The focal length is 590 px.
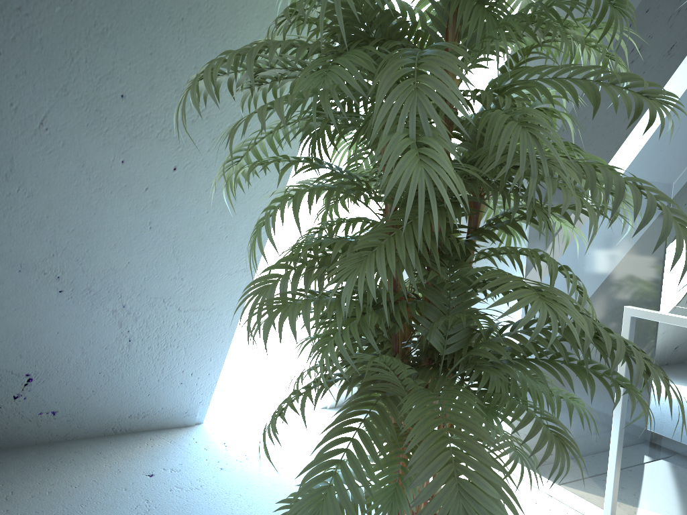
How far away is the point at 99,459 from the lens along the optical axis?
8.38 feet

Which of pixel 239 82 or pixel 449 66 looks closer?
pixel 449 66

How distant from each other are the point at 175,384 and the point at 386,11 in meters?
2.09

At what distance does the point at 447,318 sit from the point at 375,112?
0.43 meters

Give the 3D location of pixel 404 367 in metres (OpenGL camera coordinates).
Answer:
(0.11, -0.20, -1.09)

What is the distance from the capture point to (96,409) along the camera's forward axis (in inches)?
104

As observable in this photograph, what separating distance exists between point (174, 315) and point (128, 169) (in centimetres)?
74

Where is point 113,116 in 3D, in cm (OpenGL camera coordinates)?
(-67, 41, -174)

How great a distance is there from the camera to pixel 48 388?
8.00ft

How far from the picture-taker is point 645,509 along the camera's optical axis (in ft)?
6.92

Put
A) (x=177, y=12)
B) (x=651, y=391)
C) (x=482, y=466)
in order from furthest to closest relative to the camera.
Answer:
(x=651, y=391)
(x=177, y=12)
(x=482, y=466)

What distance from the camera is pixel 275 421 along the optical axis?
133cm

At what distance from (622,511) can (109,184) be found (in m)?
2.14

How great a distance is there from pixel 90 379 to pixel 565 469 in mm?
1990

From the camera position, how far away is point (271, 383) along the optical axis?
357 cm

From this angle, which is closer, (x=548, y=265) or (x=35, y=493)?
(x=548, y=265)

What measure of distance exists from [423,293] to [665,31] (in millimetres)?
1543

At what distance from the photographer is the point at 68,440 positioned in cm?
273

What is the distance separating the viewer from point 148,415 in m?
2.82

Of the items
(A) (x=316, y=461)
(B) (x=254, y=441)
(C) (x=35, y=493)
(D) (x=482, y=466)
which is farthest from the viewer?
(B) (x=254, y=441)

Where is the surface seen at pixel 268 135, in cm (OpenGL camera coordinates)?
(-17, 28, -136)

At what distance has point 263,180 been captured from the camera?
6.89ft

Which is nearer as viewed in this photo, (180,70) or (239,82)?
(239,82)
